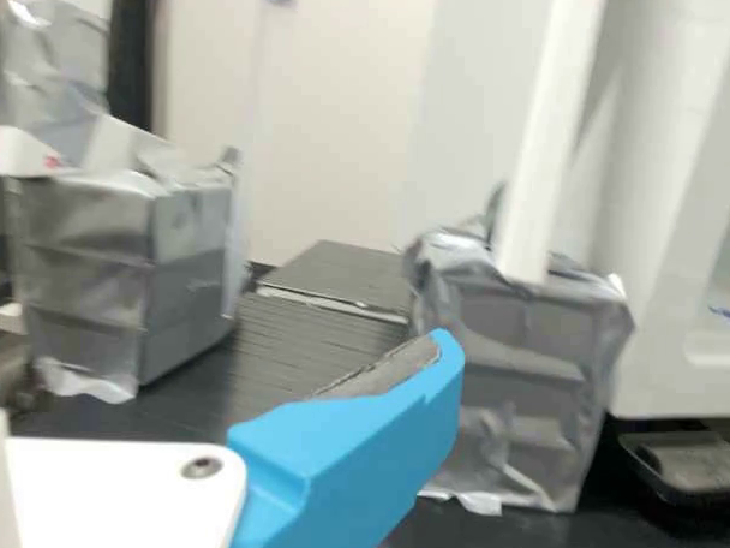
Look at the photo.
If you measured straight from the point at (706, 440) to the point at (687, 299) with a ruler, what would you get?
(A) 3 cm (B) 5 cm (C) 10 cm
(C) 10 cm
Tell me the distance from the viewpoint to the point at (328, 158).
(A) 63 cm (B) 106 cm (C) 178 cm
(B) 106 cm
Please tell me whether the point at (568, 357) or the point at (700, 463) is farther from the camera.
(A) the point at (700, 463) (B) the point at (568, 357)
(A) the point at (700, 463)
